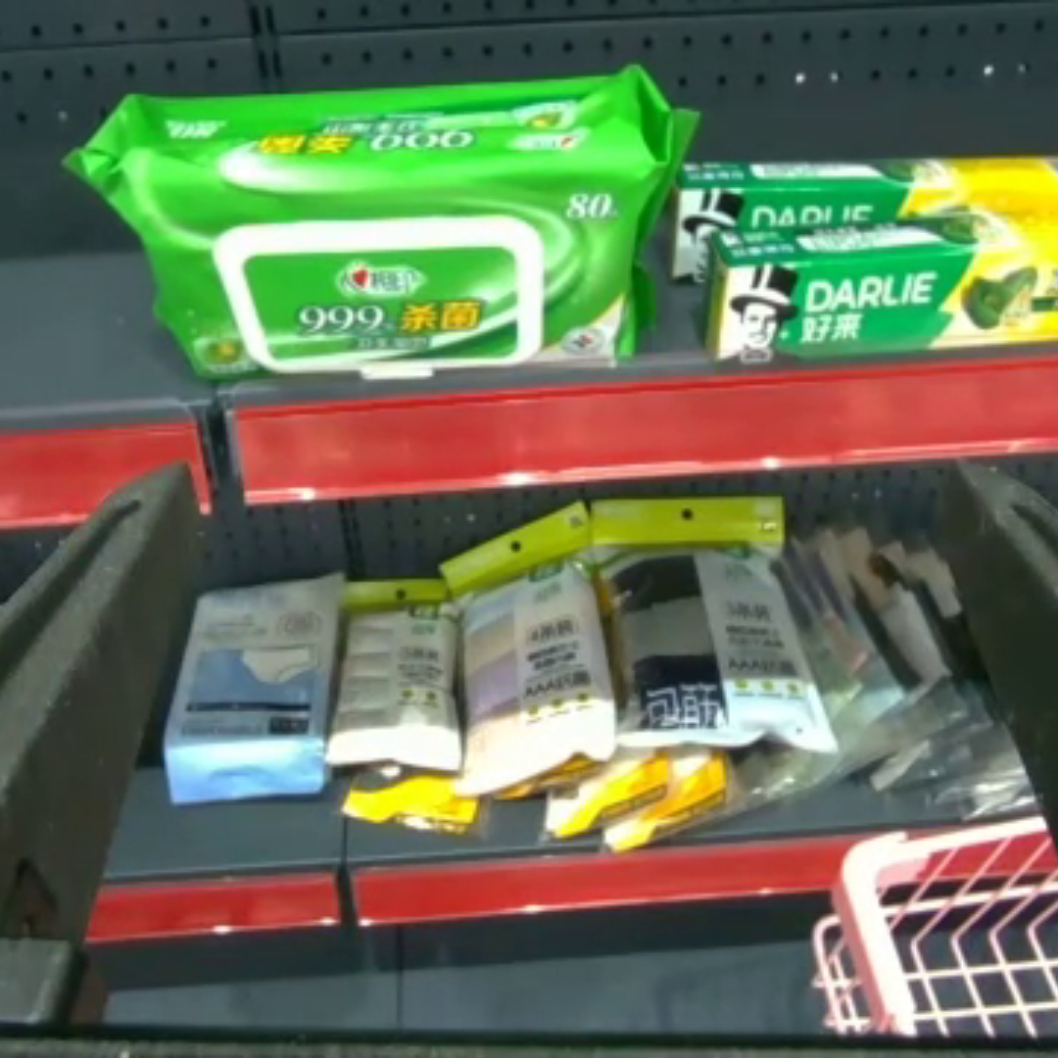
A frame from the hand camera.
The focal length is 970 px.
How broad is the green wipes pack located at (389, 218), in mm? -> 104 millimetres
